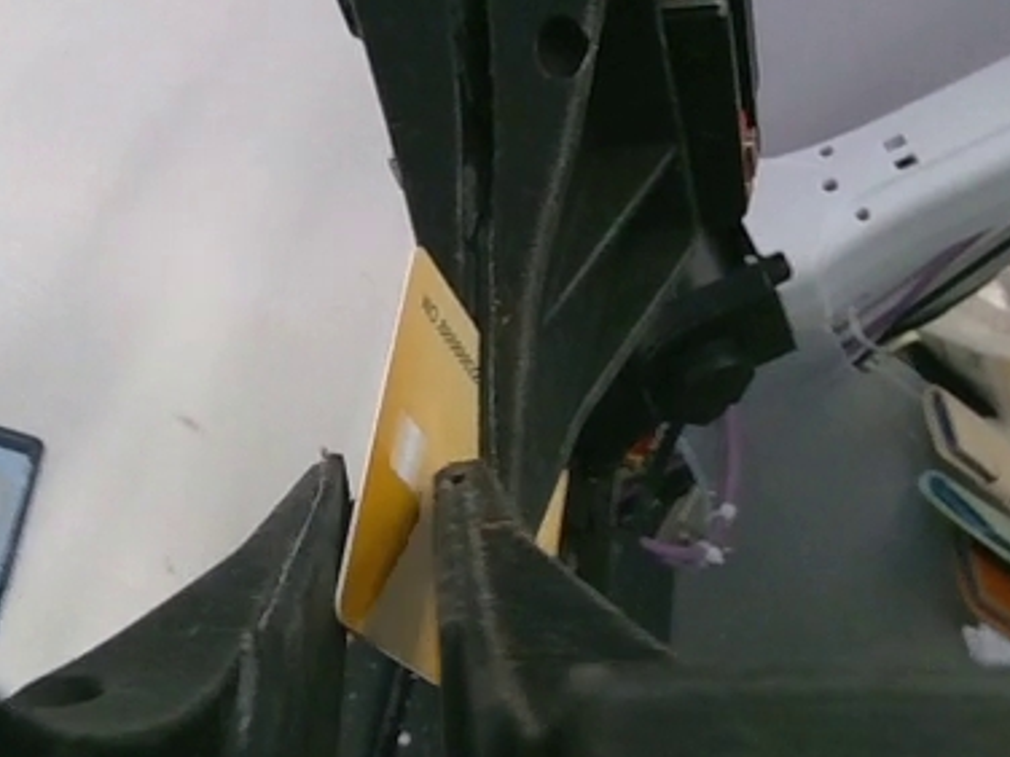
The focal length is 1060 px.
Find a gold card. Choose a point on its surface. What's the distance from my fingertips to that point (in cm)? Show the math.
Where the fingertips would meet: pixel (402, 486), depth ≈ 14.9 cm
Gold card: pixel (425, 422), depth ≈ 15.1 cm
Forward = object depth − fingertip depth = 15.1 − 14.9 = 0.2 cm
Right of the fingertips ≈ 0.3 cm
Down from the fingertips ≈ -0.9 cm
Total distance = √(forward² + right² + down²) = √(0.2² + 0.3² + (-0.9)²) = 1.0 cm
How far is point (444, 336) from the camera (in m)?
0.158
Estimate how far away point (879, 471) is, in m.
0.723
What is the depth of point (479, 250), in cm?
17.3
